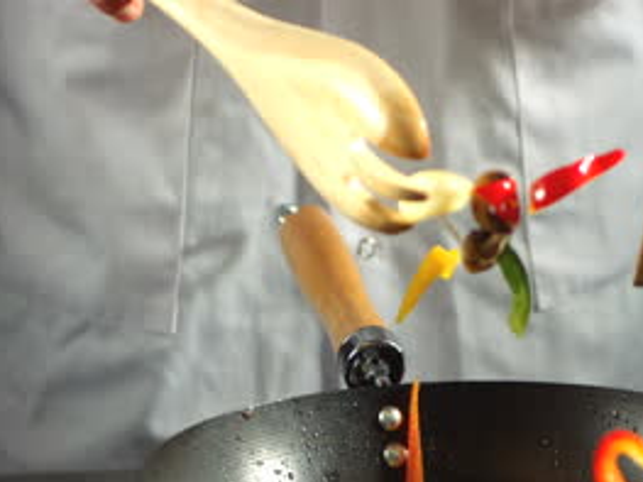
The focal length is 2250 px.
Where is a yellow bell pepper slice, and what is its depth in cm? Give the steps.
Pixel: (429, 275)
Edges: (394, 319), (453, 250)
Apparent size = sqrt((453 - 394)^2 + (319 - 250)^2) = 91 px
Actual size ≈ 3.8 cm
Distance = focal length * actual size / apparent size = 2250 * 3.8 / 91 = 94.0 cm
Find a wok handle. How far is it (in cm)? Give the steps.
Pixel: (341, 299)
Edges: (294, 211), (385, 385)
Apparent size = sqrt((385 - 294)^2 + (385 - 211)^2) = 196 px
Actual size ≈ 9.3 cm
Distance = focal length * actual size / apparent size = 2250 * 9.3 / 196 = 106.8 cm
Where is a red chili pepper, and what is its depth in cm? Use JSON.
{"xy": [414, 473], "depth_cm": 107.0}
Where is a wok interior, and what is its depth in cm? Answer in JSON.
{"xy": [477, 461], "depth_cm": 108.9}
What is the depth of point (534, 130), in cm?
133.2
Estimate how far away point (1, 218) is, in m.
1.33
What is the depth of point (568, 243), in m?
1.36
